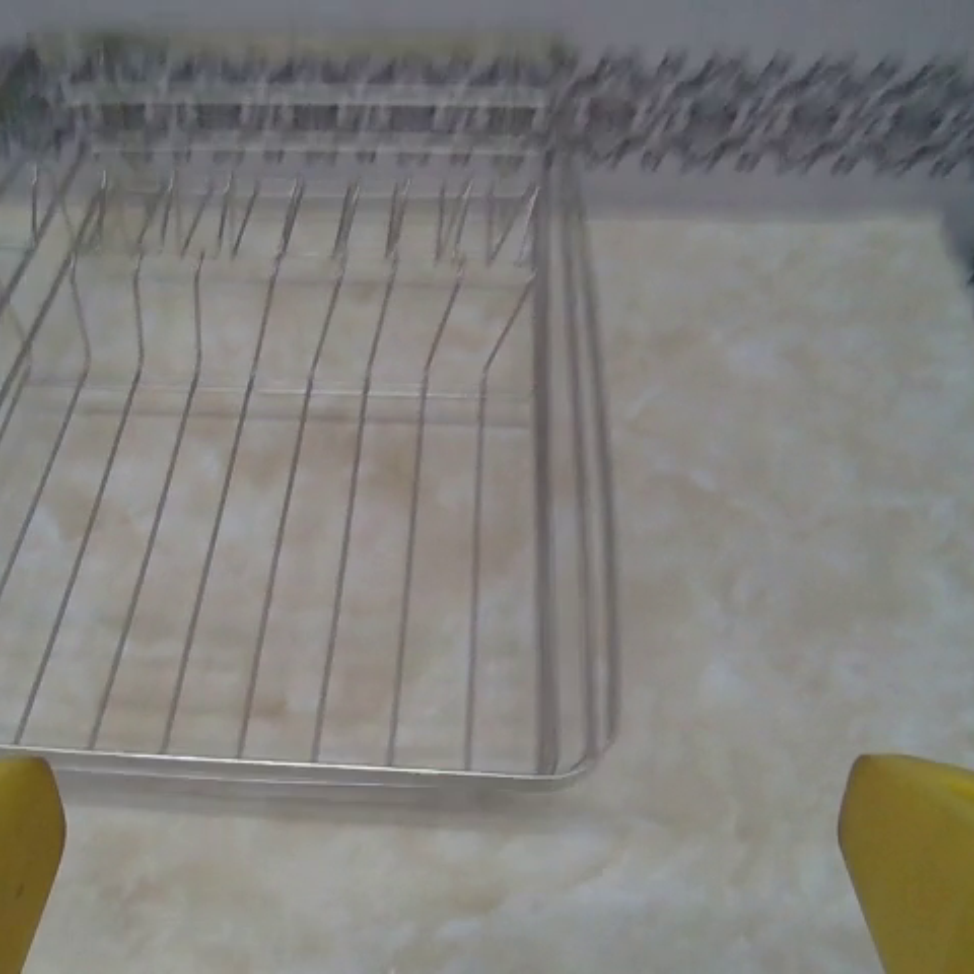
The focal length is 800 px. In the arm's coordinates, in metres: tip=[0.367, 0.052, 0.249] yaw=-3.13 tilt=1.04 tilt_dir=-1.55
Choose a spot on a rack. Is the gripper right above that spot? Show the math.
Rack: pixel (581, 508)
Where the gripper would land: (468, 949)
Offset right in the picture ≈ 0.061 m
Offset up in the picture ≈ 0.194 m
Picture right, in the arm's axes = (cos(yaw), sin(yaw)) = (cos(-3.13), sin(-3.13)) = (-1.000, -0.012)
Picture up, in the arm's axes = (-sin(yaw), cos(yaw)) = (0.012, -1.000)
Move = offset right · picture right + offset up · picture up = 0.061 · (-1.000, -0.012) + 0.194 · (0.012, -1.000) = (-0.059, -0.195) m
New position = tip + move = (0.367, 0.052) + (-0.059, -0.195) = (0.308, -0.143) m
Distance to move = √((-0.059)² + (-0.195)²) = 0.204 m
Lined up (within 0.02 m)? 0.204 ≥ 0.02, so no
